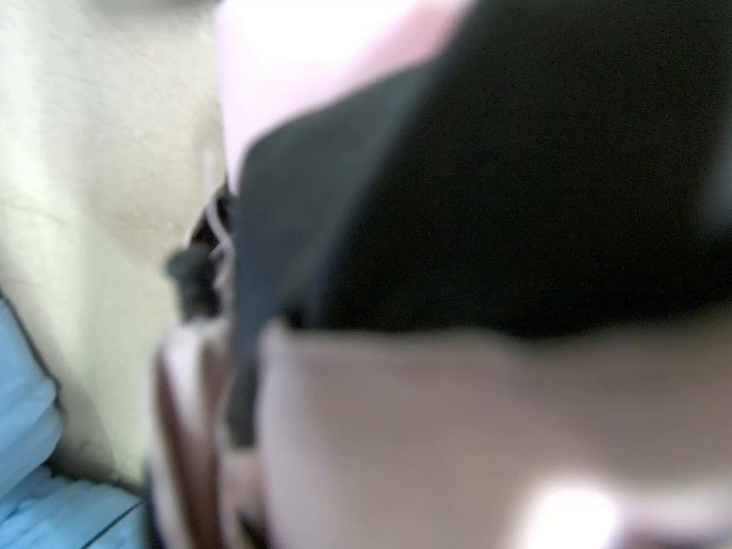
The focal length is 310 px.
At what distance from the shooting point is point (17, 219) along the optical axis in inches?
3.39

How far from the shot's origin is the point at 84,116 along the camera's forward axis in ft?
0.24

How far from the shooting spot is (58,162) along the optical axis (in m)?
0.08

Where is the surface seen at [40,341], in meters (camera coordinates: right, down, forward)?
(-0.117, 0.022, 0.103)

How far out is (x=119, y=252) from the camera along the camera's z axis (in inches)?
3.49

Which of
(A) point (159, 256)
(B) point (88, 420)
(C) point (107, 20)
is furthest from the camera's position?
(B) point (88, 420)

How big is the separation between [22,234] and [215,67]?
0.08 metres

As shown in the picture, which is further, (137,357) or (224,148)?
(137,357)

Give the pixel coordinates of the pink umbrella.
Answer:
[301,95]

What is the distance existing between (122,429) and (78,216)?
0.08 metres

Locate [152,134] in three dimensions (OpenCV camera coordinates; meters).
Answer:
(-0.056, -0.034, 0.076)

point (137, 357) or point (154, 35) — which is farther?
point (137, 357)

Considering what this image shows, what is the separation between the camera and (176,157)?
0.08 m

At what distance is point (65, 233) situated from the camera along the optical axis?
8.7 cm

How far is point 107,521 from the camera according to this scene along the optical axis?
118 millimetres

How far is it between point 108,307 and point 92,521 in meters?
0.09

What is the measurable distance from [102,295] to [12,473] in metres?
0.06

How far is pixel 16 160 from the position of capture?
0.261ft
